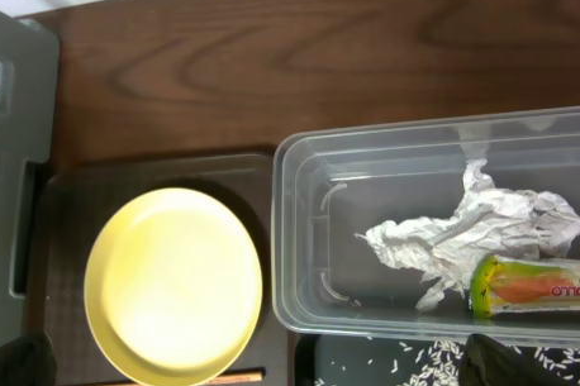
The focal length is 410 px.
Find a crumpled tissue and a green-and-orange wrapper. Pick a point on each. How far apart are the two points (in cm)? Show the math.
Crumpled tissue: at (459, 233), depth ≈ 30.6 cm
Green-and-orange wrapper: at (566, 284), depth ≈ 27.8 cm
Difference in the image plane ≈ 6.9 cm
Depth difference = 30.6 - 27.8 = 2.8 cm
Total distance = √(difference in the image plane² + depth difference²) = √(6.9² + 2.8²) = 7.4 cm
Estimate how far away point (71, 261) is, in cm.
44.5
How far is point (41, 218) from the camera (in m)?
0.457
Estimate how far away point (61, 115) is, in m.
0.483
